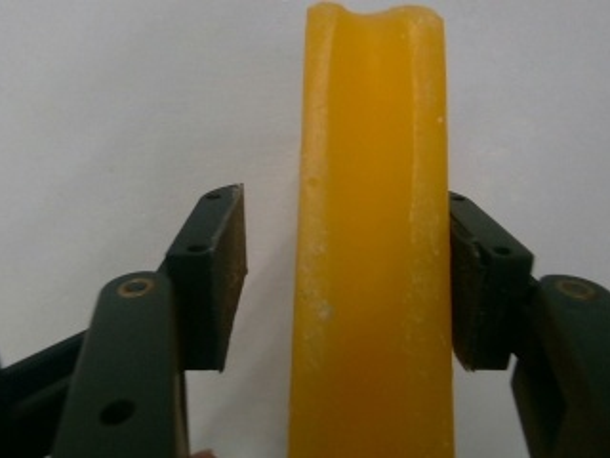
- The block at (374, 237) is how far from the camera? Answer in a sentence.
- The depth is 8.1 cm.
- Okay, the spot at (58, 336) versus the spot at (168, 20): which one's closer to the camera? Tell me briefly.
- Closer: the spot at (58, 336)
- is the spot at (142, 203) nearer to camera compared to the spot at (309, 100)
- no
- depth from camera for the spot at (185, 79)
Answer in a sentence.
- I'd estimate 15.6 cm.
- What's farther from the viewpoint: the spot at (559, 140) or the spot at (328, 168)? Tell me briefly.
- the spot at (559, 140)
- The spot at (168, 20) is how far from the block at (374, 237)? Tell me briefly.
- Around 13.3 cm.
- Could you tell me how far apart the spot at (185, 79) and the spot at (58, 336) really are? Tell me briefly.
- ~10.3 cm
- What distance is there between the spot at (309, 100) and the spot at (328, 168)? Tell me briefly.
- Around 1.6 cm, point to point.
